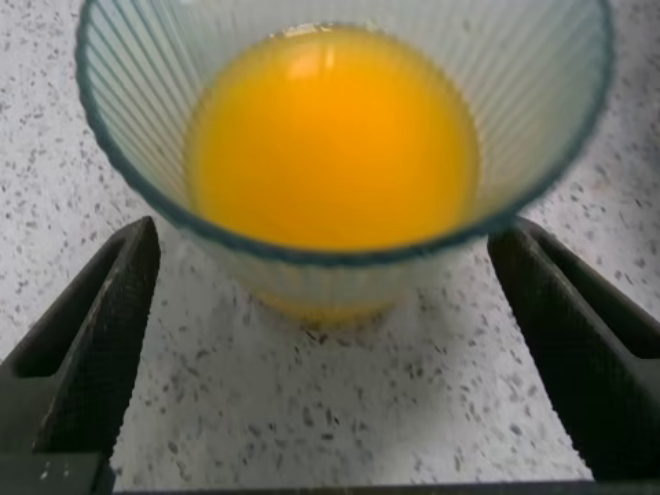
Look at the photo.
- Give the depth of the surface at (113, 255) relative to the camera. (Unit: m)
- Roughly 0.098m.
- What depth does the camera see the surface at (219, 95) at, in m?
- Roughly 0.124m.
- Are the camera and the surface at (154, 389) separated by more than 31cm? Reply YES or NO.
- NO.
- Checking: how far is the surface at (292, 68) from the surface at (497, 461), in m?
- Roughly 0.140m.
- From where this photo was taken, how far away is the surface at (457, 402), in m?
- Roughly 0.154m.
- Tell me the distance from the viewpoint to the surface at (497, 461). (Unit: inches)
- Roughly 5.9in.
